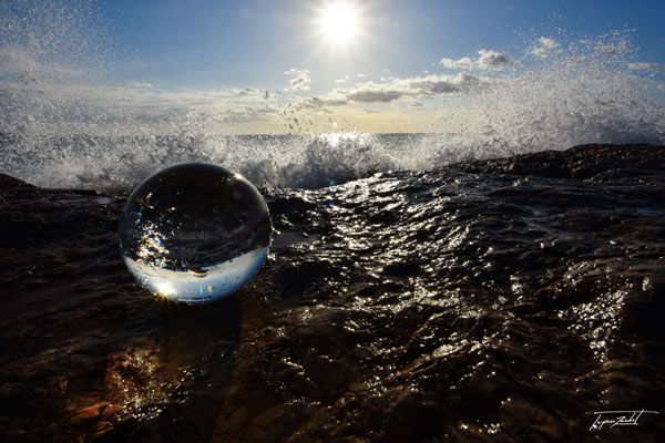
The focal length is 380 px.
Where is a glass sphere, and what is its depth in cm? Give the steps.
Location: (194, 233)
Opposite edges: (120, 240), (270, 225)
Size in pixels = sqrt((270 - 120)^2 + (240 - 225)^2) = 151 px
True size: about 8.0 cm
Depth = focal length * true size / size in pixels = 380 * 8.0 / 151 = 20.1 cm
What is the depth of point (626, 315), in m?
0.159
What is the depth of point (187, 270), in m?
0.198
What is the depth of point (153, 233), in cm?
19.8
